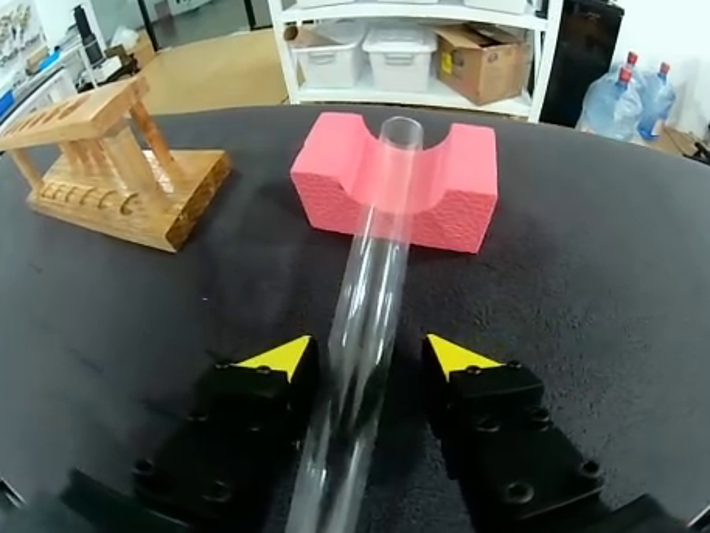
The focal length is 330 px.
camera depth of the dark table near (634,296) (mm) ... 116
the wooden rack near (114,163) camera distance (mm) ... 122
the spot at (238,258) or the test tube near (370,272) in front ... test tube near (370,272)
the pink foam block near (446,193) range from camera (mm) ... 117
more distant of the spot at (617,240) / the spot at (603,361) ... spot at (617,240)
